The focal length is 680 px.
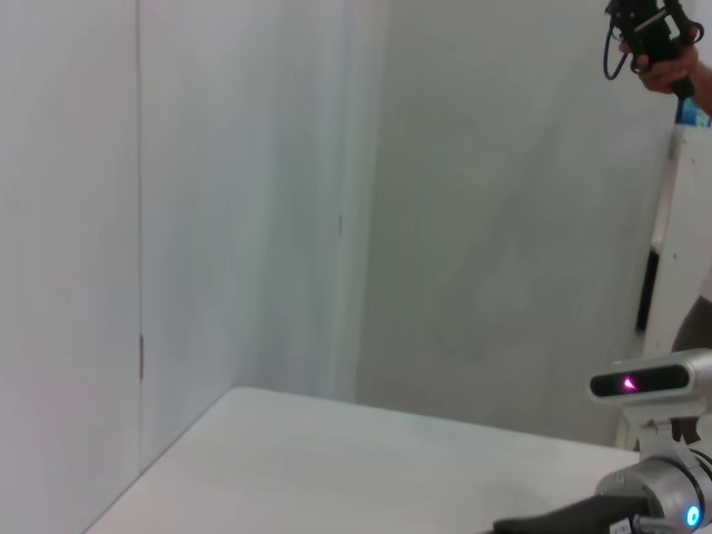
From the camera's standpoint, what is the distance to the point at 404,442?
2.581ft

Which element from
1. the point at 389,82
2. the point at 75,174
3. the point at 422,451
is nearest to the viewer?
the point at 75,174

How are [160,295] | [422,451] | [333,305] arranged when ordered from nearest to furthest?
[160,295]
[422,451]
[333,305]

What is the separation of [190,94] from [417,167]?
1020mm

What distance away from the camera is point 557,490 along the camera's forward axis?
0.717 meters

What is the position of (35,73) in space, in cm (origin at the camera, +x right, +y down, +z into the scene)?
(-20.1, -12.6, 43.8)

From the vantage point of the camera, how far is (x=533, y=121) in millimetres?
1549

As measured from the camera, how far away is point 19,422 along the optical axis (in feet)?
1.559

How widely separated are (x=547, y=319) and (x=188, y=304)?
1159 mm

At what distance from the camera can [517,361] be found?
170.4 cm

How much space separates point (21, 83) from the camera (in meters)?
0.428

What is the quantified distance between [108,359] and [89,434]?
6.2 centimetres

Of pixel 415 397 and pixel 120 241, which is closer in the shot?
pixel 120 241

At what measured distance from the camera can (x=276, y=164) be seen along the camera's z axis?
0.921 m

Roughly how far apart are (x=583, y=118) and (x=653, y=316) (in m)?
0.510

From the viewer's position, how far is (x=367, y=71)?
4.582ft

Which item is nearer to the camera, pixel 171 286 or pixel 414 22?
pixel 171 286

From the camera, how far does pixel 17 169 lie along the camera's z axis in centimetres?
43.5

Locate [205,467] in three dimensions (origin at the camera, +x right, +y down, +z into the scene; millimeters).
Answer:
(-147, 203, 699)

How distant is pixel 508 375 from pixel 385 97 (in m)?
0.755

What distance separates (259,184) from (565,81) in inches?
36.91

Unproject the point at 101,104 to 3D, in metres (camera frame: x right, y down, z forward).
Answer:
(-0.186, -0.126, 0.515)

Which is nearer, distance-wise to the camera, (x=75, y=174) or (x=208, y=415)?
(x=75, y=174)
